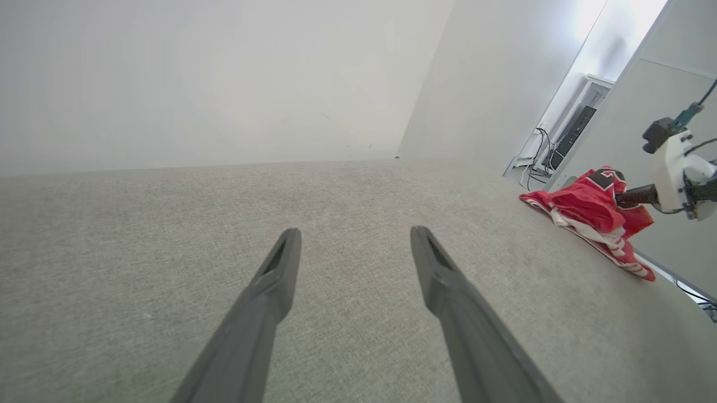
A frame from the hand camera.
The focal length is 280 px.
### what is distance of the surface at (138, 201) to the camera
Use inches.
Roughly 8.2 inches.

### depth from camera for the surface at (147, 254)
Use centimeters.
Roughly 16.7 centimeters from the viewpoint.

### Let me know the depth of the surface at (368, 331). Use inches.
The surface at (368, 331) sits about 6.2 inches away.

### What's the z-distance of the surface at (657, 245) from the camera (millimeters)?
Approximately 1013 millimeters.

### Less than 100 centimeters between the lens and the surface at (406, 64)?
Yes

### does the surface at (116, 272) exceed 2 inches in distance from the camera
Yes

